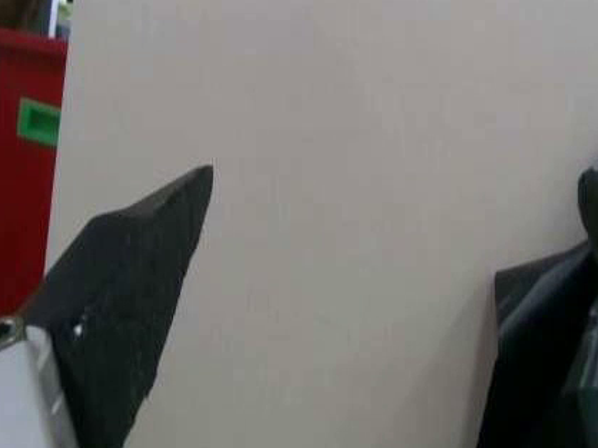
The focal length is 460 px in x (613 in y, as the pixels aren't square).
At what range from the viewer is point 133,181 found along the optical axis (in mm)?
497

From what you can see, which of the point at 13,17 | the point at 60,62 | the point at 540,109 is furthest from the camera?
the point at 13,17

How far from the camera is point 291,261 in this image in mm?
493

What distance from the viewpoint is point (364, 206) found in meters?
0.480

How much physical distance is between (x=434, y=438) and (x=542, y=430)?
0.113 metres

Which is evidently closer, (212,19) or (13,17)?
(212,19)

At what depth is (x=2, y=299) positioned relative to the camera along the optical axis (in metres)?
0.657

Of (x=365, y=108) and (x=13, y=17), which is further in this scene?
(x=13, y=17)

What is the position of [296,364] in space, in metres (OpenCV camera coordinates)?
(0.000, 0.111, 0.506)

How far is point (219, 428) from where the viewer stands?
521mm

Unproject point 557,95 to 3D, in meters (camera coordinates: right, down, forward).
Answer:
(0.270, -0.100, 0.449)

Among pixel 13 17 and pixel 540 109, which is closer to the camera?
pixel 540 109

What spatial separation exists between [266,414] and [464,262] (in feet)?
0.798

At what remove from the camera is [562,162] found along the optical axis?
17.97 inches

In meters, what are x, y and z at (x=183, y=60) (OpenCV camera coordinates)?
(-0.114, -0.124, 0.478)

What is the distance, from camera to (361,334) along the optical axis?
496 mm

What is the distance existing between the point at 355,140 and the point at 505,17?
18.2cm

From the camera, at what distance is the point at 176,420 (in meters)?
0.524

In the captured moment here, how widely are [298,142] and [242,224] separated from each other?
3.38 inches

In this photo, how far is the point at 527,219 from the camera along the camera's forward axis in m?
0.467

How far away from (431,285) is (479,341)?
7.0cm

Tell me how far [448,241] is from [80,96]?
0.392 m

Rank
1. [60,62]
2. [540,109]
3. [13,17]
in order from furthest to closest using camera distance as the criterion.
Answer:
[13,17], [60,62], [540,109]
